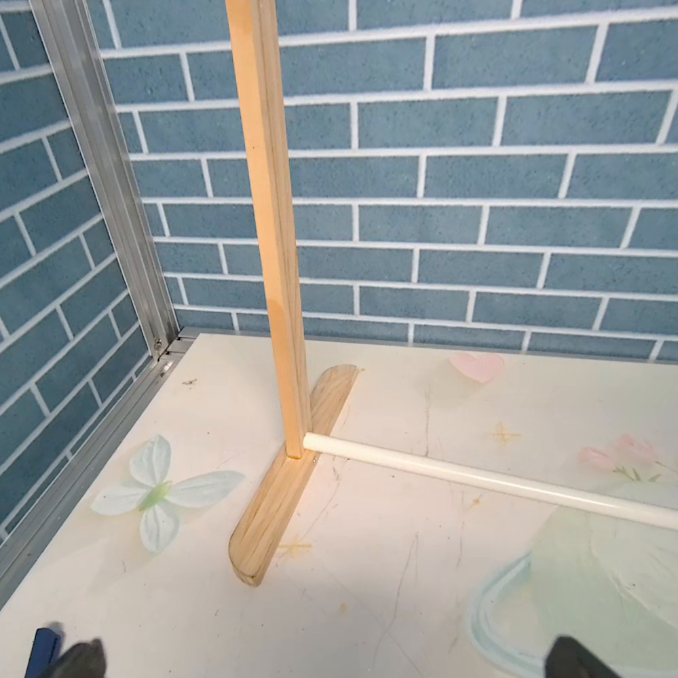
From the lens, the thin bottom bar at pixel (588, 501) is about 32.7 cm away.
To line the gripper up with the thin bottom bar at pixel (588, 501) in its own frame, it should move 19.2 cm right and 12.7 cm down.
